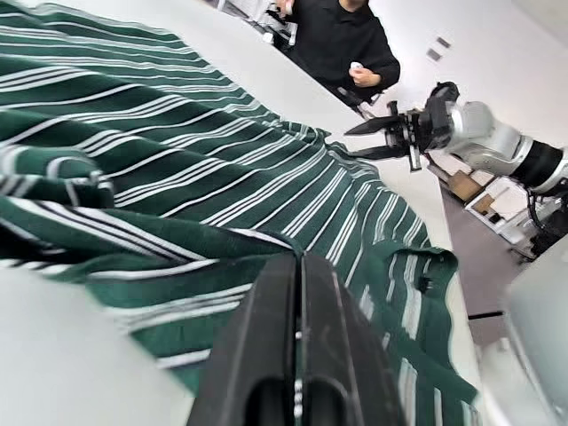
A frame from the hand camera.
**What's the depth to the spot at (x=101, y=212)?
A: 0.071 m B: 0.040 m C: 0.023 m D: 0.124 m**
D

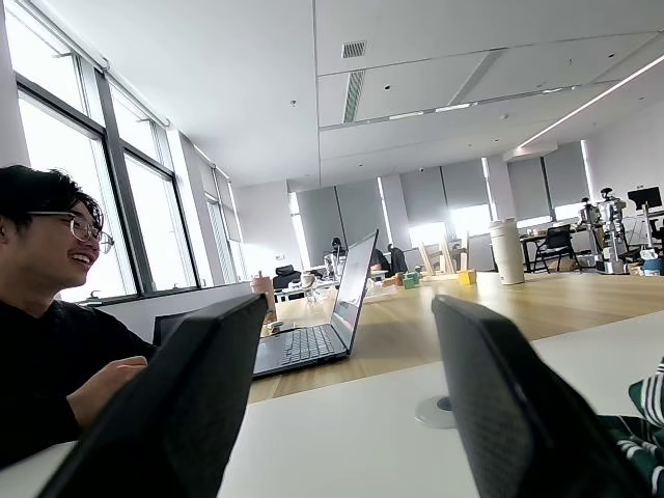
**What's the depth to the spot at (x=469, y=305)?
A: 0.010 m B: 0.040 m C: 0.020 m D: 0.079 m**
D

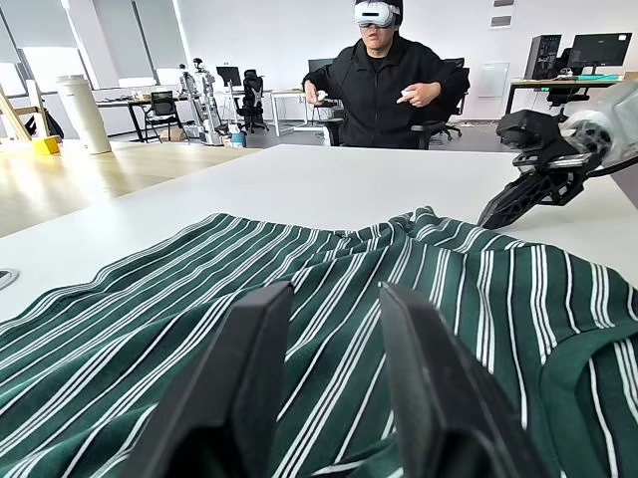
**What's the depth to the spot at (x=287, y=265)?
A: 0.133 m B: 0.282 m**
B

